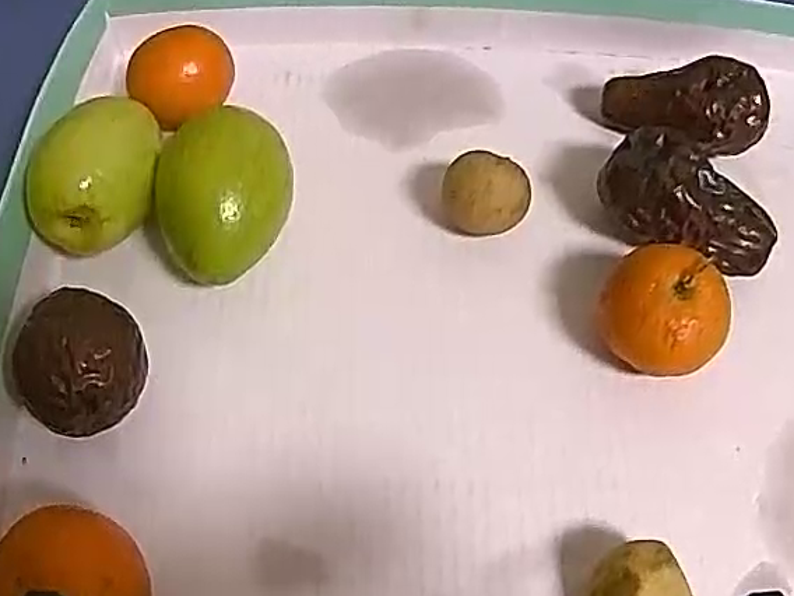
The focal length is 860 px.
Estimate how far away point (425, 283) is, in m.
0.239
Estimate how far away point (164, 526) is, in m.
0.202
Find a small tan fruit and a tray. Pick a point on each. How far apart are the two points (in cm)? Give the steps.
Small tan fruit: at (484, 190), depth: about 23.0 cm
Tray: at (375, 463), depth: about 21.2 cm
Gap in the image plane: about 7.8 cm
Depth gap = 23.0 - 21.2 = 1.8 cm
Total distance = sqrt(gap in the image plane^2 + depth gap^2) = sqrt(7.8^2 + 1.8^2) = 8.0 cm
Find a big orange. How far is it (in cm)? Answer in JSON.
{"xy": [71, 551], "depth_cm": 16.8}
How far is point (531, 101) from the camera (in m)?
0.279
